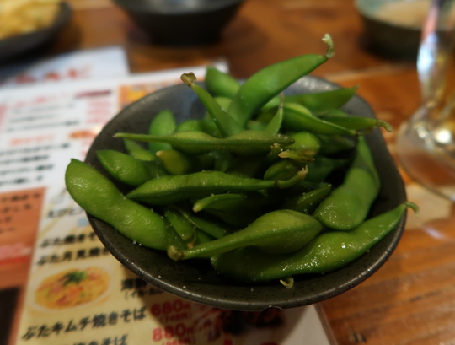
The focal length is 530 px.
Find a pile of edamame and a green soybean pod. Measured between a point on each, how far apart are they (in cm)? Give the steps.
Pile of edamame: pixel (248, 180), depth ≈ 17.3 cm
Green soybean pod: pixel (312, 253), depth ≈ 17.2 cm
Gap across the image ≈ 3.1 cm
Depth gap = 17.3 − 17.2 = 0.1 cm
Total distance = √(gap across the image² + depth gap²) = √(3.1² + 0.1²) = 3.1 cm
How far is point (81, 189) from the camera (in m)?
0.180
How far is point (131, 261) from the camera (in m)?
0.164
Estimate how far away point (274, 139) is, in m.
0.174
